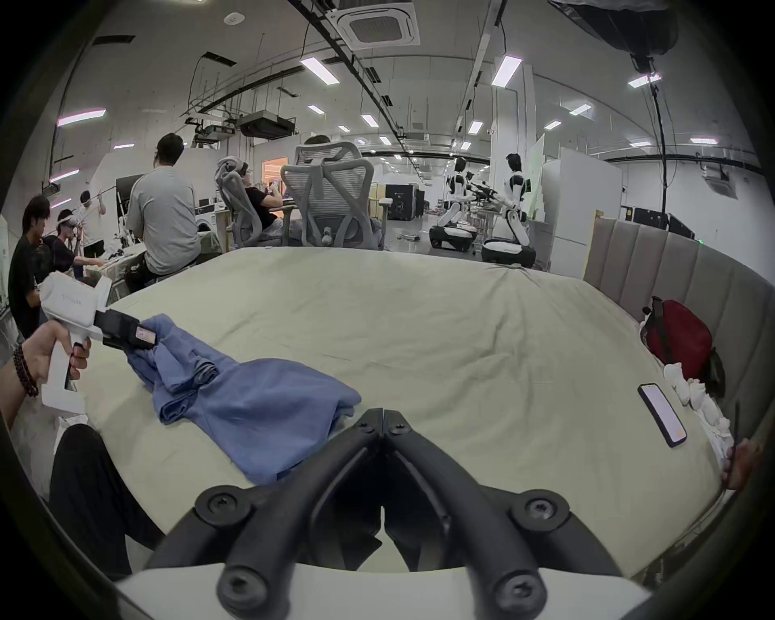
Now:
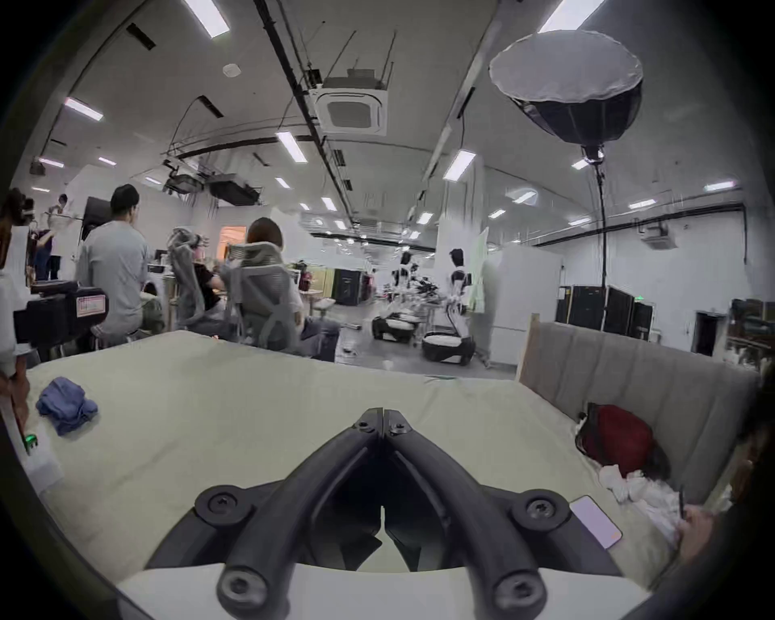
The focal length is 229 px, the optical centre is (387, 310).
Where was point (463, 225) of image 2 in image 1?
[517, 134]
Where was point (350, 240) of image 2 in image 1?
[397, 156]
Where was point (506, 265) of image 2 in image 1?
[565, 174]
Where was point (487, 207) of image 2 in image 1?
[541, 117]
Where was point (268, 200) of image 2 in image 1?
[304, 128]
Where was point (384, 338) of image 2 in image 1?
[443, 247]
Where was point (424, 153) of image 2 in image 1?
[465, 61]
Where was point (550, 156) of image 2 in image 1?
[603, 68]
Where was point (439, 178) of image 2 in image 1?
[485, 86]
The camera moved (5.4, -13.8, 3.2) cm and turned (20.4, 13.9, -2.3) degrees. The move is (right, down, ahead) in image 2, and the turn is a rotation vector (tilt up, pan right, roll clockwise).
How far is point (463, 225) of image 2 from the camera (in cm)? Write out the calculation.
In image 1: (517, 134)
Lens distortion: too large to triangulate
Estimated depth ≈ 570.2 cm
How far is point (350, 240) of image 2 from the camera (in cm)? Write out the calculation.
In image 1: (397, 156)
Lens distortion: too large to triangulate
Estimated depth ≈ 785.4 cm
